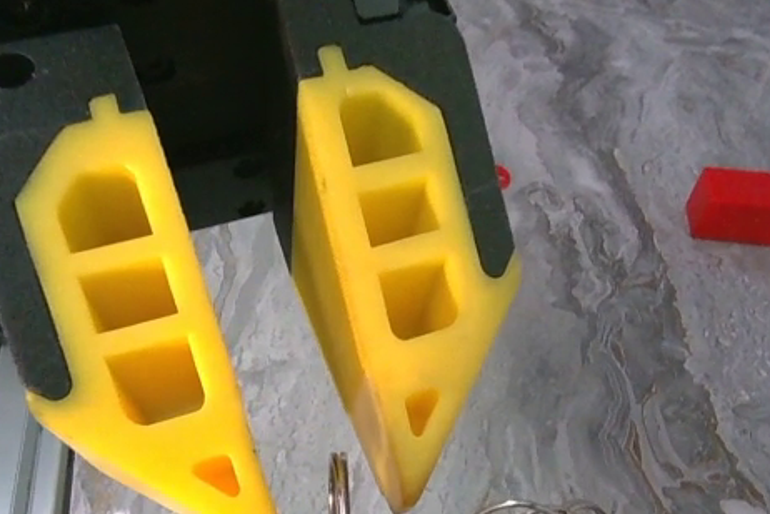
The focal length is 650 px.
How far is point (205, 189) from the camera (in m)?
0.138
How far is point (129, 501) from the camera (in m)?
0.295
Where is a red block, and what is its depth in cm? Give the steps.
Pixel: (755, 207)
Edges: (755, 243), (761, 173)
Apparent size = √((761 − 755)² + (243 − 173)²) = 70 px
Actual size ≈ 3.8 cm
Distance from the camera = focal length × actual size / apparent size = 650 × 3.8 / 70 = 35.3 cm
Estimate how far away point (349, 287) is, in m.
0.090
